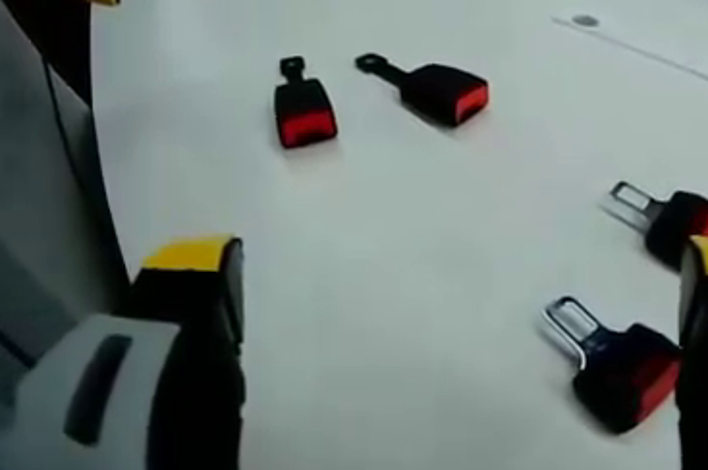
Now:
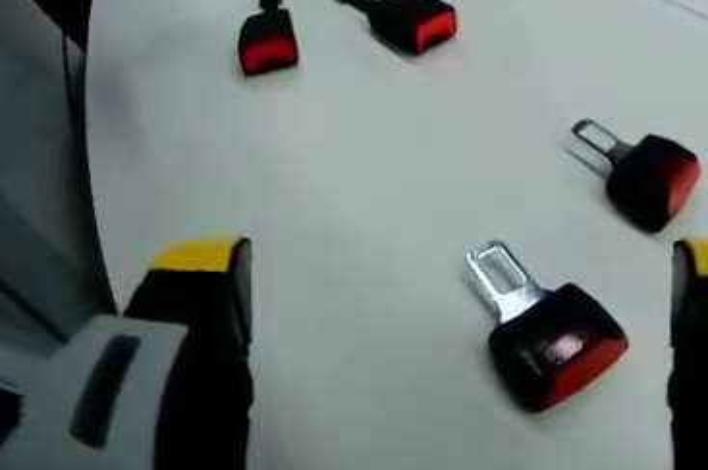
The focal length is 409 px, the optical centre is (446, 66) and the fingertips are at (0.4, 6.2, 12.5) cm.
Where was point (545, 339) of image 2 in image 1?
[623, 372]
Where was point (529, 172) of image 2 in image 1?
[577, 232]
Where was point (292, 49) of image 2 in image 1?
[330, 121]
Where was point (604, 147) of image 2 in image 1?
[640, 205]
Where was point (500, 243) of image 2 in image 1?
[570, 298]
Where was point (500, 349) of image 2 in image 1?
[583, 385]
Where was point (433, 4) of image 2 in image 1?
[466, 78]
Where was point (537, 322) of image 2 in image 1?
[613, 359]
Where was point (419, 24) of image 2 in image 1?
[457, 98]
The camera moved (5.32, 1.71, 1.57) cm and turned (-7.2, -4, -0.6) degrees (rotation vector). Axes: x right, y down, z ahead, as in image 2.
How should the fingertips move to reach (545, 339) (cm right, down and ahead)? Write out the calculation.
Same point in image 1: (623, 372)
Lens distortion: too large to triangulate
Depth by eye: about 13.0 cm
Right of the camera: about 3.8 cm
Down from the camera: about 10.6 cm
Offset = (right, down, depth) - fingertips = (3.8, 10.6, 13.0) - (0.4, 6.2, 12.5) = (3.4, 4.4, 0.5) cm
Between the fingers? no
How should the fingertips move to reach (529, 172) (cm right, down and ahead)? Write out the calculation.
Same point in image 1: (577, 232)
Lens distortion: too large to triangulate
Depth by eye: about 23.7 cm
Right of the camera: about 5.0 cm
Down from the camera: about 6.4 cm
Offset = (right, down, depth) - fingertips = (5.0, 6.4, 23.7) - (0.4, 6.2, 12.5) = (4.6, 0.2, 11.2) cm
Between the fingers? no
